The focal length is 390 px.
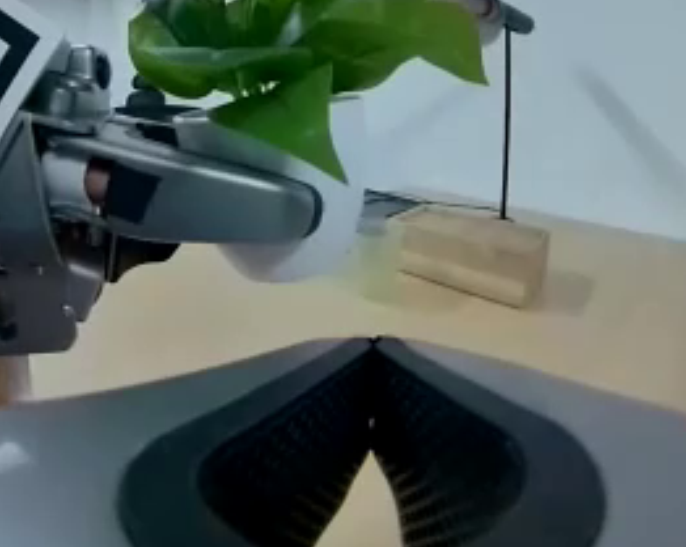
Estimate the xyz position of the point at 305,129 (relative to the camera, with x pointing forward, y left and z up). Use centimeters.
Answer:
(13.6, 1.4, 5.1)

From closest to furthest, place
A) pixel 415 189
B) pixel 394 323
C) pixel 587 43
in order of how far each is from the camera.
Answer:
pixel 394 323, pixel 587 43, pixel 415 189

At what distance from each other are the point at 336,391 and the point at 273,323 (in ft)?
1.341

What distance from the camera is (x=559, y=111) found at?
30.57 inches

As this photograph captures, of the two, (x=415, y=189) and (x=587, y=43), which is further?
(x=415, y=189)

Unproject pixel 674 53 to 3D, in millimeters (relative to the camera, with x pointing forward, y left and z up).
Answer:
(554, -676, 399)

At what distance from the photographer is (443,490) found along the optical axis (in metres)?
0.089

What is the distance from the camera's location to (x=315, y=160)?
0.463 feet

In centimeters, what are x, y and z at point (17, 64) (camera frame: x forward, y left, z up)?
(10.4, 11.6, 6.3)

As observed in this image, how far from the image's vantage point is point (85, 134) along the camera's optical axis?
131 millimetres

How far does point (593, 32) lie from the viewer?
65.3 cm

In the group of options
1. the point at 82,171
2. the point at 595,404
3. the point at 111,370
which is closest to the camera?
the point at 595,404

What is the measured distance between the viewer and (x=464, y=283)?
54.3 centimetres

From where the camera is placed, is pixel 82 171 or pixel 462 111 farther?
pixel 462 111

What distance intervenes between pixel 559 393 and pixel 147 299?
0.553 metres

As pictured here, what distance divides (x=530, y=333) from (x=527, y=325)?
0.018 meters

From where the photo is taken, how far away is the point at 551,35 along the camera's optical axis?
721mm

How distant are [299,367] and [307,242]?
0.079 m

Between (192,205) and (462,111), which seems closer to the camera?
(192,205)

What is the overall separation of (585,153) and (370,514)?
32.97 inches

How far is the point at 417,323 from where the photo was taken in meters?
0.490

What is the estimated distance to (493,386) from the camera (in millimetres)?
86

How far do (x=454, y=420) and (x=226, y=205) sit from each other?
108mm
